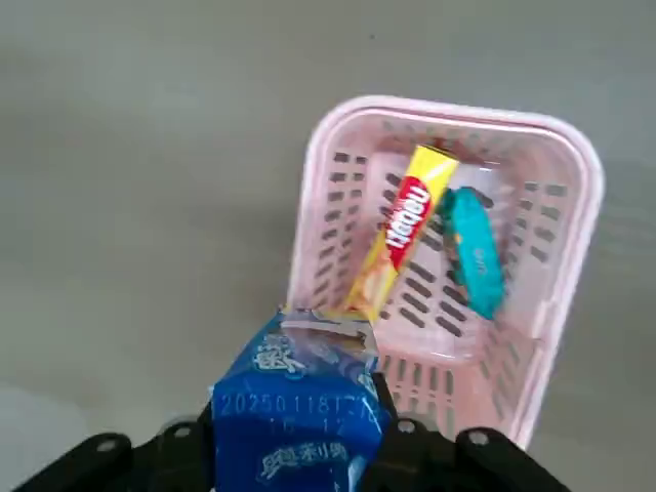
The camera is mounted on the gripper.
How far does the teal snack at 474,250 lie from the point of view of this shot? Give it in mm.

381mm

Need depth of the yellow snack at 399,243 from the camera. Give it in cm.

34.7cm

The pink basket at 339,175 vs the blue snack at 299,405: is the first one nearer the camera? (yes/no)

no

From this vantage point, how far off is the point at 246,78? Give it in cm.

45.5cm

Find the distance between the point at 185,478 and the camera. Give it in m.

0.083m

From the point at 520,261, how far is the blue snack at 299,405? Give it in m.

0.308m

